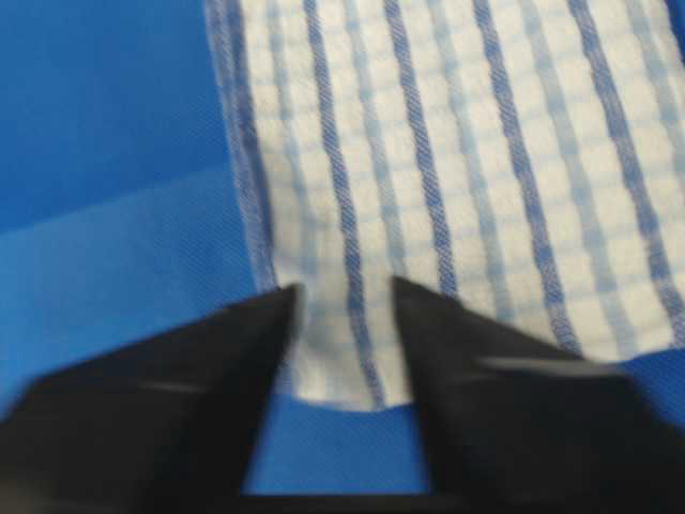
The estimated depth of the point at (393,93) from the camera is 8.3 inches.
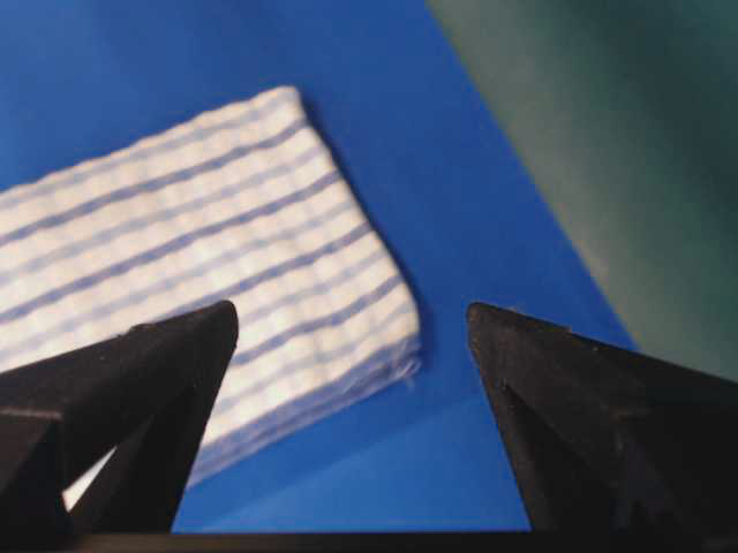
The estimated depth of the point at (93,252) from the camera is 11.6 inches.
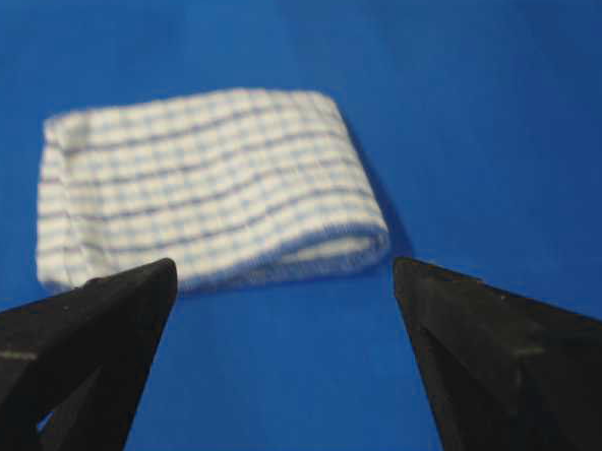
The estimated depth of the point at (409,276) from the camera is 5.7 inches.
